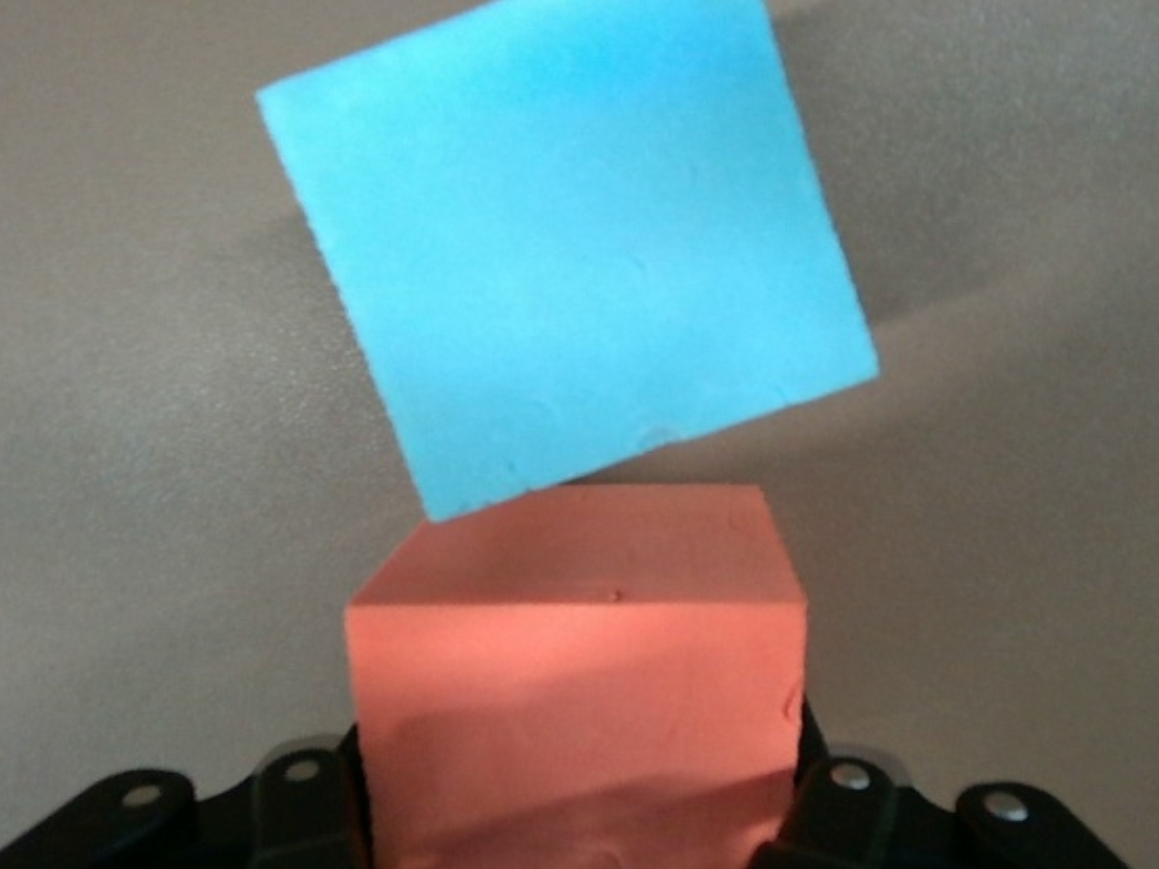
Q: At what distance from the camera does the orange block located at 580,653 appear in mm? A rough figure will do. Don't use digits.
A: one hundred eight millimetres
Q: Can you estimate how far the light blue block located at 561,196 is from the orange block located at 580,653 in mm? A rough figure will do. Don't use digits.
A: fifty-nine millimetres
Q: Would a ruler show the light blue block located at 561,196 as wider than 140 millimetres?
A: no
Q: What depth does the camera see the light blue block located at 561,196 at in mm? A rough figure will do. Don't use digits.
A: ninety-eight millimetres
